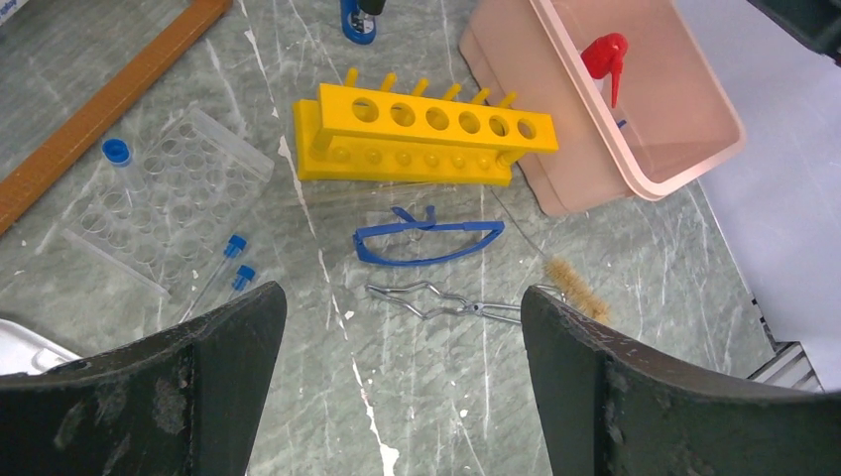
<question>Which sideways direction, as seen in the image, moves the gripper away from the yellow tube rack seen at column 381, row 136?</question>
<answer>right</answer>
<question>Which horizontal direction does the bin seen at column 527, row 35 take toward the yellow tube rack seen at column 381, row 136 in this image, right or left?</question>
<answer>left</answer>
<question>As the frame is displayed, does the bin seen at column 527, row 35 sit down or up from the yellow tube rack seen at column 381, row 136?</question>
<answer>up</answer>
<question>Determine whether a 0.2 meters forward translation of the gripper leaves the fingertips short of the point level with the bin seen at column 527, row 35. Yes or no?</question>
<answer>yes</answer>
